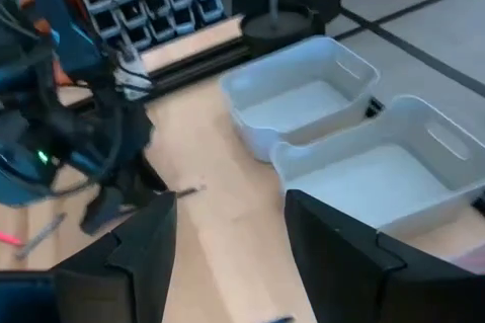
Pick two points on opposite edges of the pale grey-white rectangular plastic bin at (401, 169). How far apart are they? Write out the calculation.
True span: about 14.4 cm
Opposite edges: (371, 121), (414, 234)
Span in the image = sqrt((414 - 371)^2 + (234 - 121)^2) = 121 px
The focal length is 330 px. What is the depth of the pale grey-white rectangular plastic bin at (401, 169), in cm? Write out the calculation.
Depth = focal length * true span / span in the image = 330 * 14.4 / 121 = 39.3 cm
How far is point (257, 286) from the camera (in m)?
0.364
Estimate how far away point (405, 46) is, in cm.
184.5
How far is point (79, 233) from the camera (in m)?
0.467
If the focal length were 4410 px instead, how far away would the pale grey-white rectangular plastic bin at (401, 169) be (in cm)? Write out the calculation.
Depth = focal length * true span / span in the image = 4410 * 14.4 / 121 = 524.8 cm
